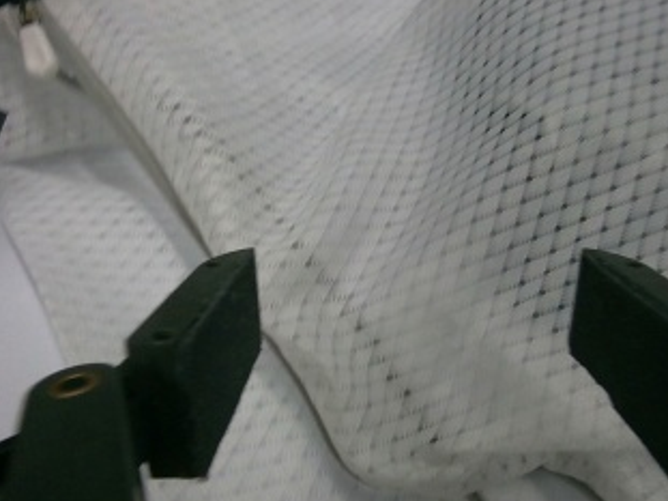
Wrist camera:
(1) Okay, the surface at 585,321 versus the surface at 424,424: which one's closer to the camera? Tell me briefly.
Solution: Closer: the surface at 585,321
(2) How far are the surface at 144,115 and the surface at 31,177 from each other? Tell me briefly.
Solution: Roughly 52 millimeters.
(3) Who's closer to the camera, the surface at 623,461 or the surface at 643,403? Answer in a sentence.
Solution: It looks like the surface at 643,403 is nearer.
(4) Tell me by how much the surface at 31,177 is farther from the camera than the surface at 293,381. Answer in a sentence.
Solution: Depth difference is 45 millimeters.
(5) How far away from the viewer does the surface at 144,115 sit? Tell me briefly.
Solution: About 199 millimeters.
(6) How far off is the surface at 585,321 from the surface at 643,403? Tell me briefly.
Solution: Roughly 20 millimeters in a straight line.
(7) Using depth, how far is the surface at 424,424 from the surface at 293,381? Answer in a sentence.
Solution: I get 45 millimeters.
